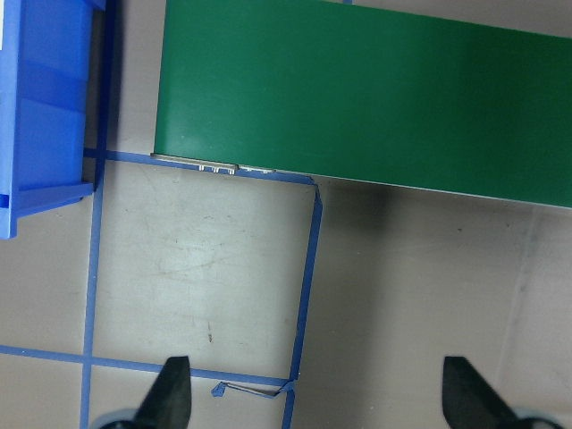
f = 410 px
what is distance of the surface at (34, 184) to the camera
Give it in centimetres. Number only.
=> 35.8
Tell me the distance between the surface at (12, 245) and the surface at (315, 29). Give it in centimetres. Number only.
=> 39.9
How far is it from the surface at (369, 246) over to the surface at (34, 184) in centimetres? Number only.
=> 33.4
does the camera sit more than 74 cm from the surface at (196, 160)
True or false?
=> False
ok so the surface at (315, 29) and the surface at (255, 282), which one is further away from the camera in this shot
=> surface at (255, 282)
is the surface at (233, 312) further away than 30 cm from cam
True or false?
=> True
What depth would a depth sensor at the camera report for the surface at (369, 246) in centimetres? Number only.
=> 46.2
